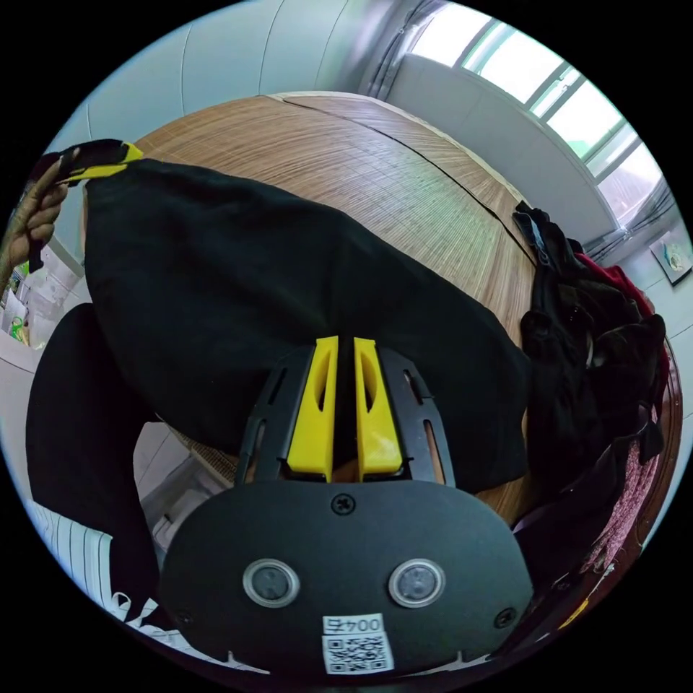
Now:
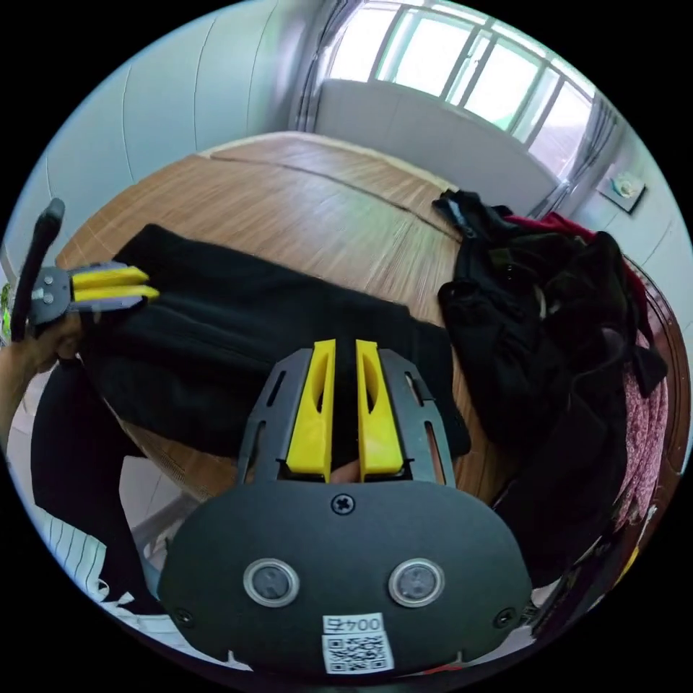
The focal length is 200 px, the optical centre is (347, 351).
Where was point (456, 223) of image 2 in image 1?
[534, 244]
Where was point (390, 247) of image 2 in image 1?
[487, 257]
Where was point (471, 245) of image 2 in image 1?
[545, 273]
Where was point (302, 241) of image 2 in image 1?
[411, 223]
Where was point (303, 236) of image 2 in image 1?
[411, 217]
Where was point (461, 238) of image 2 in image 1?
[535, 259]
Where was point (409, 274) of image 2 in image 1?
[502, 292]
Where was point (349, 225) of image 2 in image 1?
[451, 219]
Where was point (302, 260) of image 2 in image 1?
[415, 246]
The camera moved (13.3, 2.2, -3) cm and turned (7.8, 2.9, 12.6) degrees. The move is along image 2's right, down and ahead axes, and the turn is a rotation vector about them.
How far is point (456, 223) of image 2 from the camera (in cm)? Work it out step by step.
Match in image 1: (534, 244)
Lens distortion: too large to triangulate
Depth by eye ≈ 54.0 cm
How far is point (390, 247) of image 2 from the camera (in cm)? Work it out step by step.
Match in image 1: (487, 257)
Lens distortion: too large to triangulate
Depth by eye ≈ 39.7 cm
